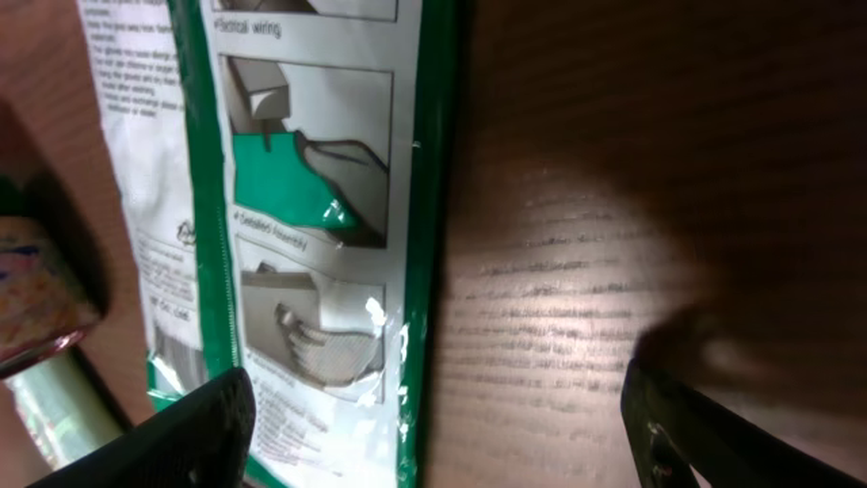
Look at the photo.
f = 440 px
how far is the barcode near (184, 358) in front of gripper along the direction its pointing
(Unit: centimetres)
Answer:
5.9
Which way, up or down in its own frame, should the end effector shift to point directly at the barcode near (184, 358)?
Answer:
down
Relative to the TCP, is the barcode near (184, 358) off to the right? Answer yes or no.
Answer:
No.
